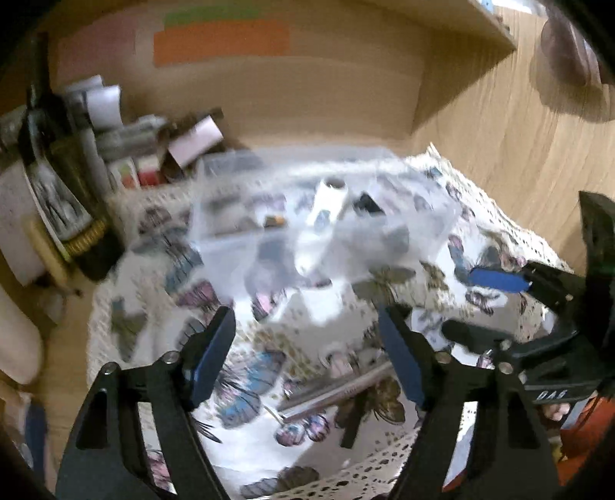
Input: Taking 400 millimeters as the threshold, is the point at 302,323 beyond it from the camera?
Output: No.
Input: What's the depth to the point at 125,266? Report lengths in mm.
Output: The camera is 201 millimeters from the point at 125,266.
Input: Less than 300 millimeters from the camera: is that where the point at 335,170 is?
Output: No.
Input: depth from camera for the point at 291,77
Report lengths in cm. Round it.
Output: Its depth is about 31 centimeters.
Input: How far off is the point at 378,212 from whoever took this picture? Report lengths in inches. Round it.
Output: Roughly 12 inches from the viewpoint.
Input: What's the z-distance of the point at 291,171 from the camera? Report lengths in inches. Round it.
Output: Estimated at 14 inches.
